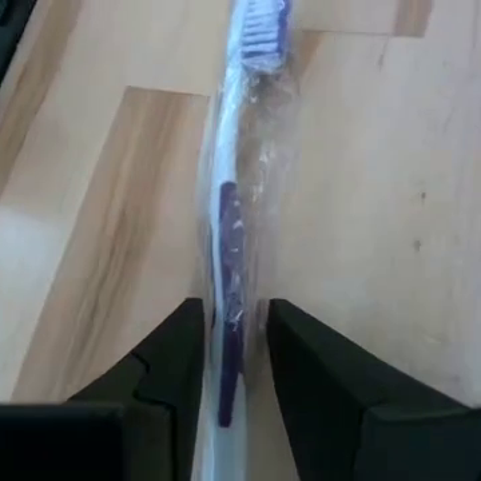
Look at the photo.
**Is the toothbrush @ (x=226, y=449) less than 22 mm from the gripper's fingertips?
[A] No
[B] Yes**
[A]

